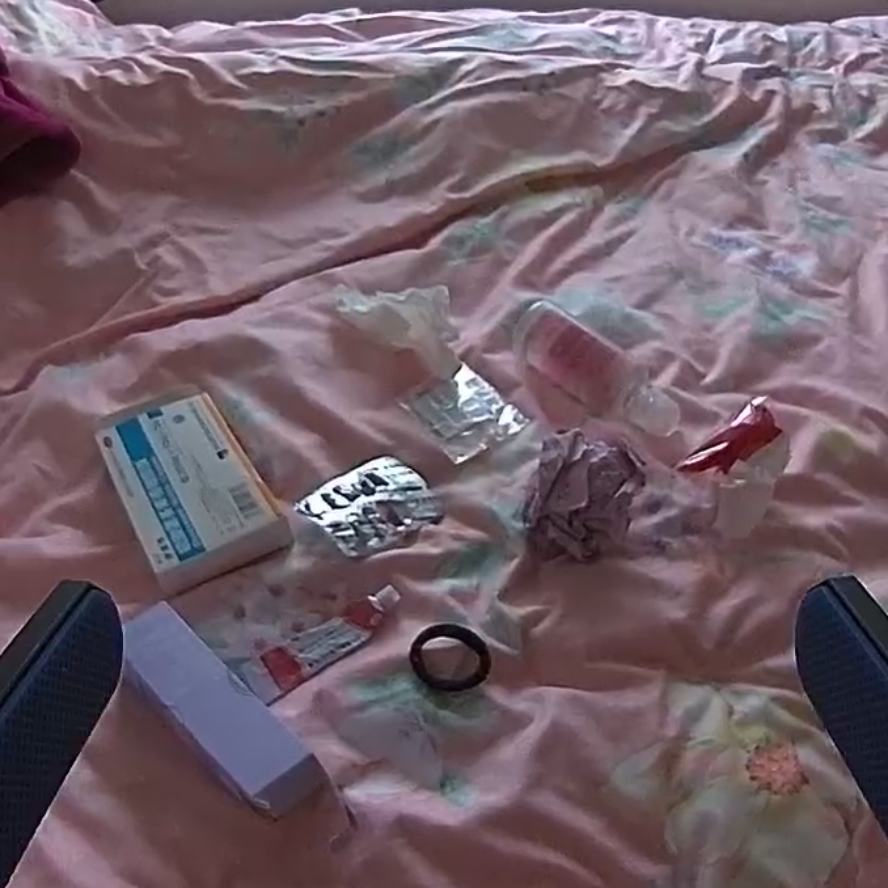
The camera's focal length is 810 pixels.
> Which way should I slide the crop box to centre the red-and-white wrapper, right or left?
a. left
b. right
b.
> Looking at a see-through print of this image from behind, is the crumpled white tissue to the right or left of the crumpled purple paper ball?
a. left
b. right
b.
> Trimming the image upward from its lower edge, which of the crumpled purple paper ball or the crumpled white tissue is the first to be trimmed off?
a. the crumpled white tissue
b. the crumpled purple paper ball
b.
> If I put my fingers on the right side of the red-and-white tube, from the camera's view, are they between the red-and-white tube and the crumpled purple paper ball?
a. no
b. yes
b.
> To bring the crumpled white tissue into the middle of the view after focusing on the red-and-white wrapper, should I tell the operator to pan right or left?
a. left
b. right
a.
